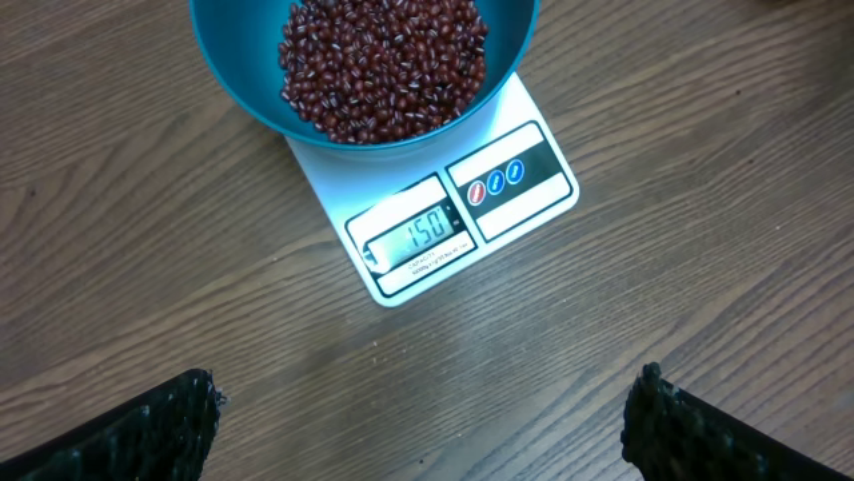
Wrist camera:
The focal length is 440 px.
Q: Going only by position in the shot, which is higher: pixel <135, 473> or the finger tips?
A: the finger tips
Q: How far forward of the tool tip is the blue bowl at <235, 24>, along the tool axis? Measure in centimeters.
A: 18.5 cm
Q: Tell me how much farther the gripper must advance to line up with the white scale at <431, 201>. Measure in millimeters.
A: 189 mm
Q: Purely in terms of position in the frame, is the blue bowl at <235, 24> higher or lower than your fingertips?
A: higher
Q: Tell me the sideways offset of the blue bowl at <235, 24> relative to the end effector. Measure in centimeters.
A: left 10.2 cm
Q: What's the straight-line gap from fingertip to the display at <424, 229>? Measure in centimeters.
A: 18.6 cm
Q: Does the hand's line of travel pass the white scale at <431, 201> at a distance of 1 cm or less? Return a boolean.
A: false
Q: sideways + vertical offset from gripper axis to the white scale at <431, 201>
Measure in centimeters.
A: right 0.2 cm, down 2.6 cm
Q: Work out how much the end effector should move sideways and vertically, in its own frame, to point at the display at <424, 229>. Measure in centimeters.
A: left 0.2 cm, down 4.2 cm
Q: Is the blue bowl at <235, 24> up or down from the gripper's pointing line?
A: up
